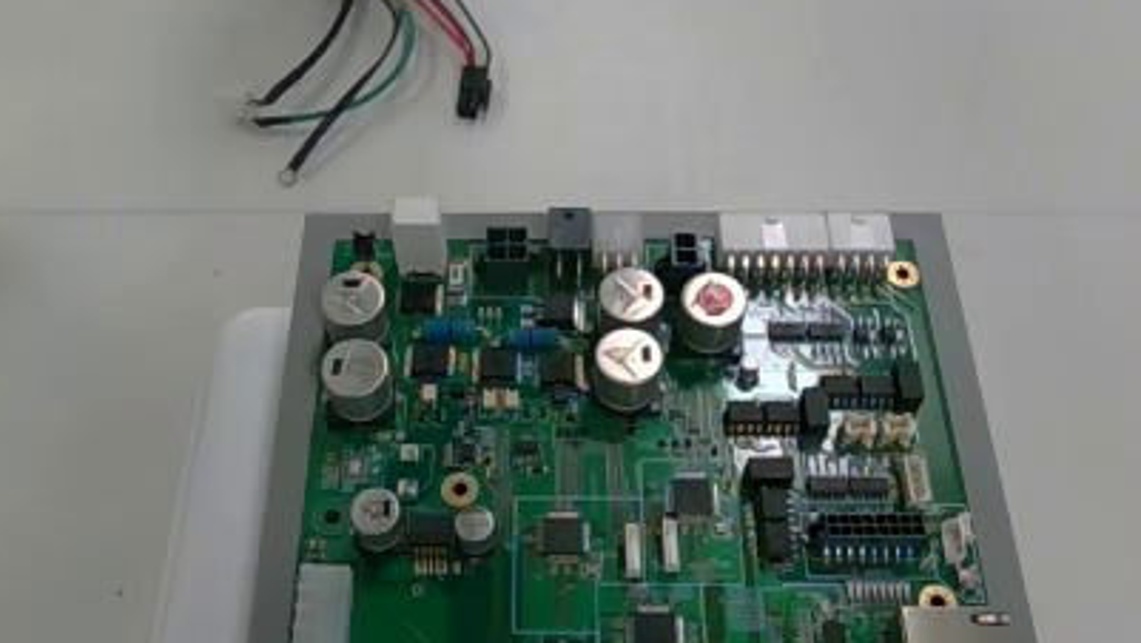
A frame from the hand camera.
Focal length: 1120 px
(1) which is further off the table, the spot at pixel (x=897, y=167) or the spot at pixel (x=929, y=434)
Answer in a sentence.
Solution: It's the spot at pixel (x=929, y=434).
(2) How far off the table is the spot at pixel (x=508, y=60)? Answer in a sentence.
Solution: It's 0.0 centimetres up.
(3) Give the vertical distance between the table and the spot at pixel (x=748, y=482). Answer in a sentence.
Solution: It's 14.7 centimetres up.
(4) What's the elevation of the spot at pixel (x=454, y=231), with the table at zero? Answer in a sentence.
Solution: It's 14.7 centimetres up.
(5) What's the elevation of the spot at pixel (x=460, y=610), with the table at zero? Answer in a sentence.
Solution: It's 14.3 centimetres up.
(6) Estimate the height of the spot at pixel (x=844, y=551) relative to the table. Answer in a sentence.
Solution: It's 14.4 centimetres up.
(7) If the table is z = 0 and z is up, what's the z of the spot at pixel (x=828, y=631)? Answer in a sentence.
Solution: It's 14.3 centimetres up.
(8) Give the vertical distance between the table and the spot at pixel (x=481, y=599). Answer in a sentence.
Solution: It's 14.3 centimetres up.
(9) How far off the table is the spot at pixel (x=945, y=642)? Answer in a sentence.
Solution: It's 15.6 centimetres up.
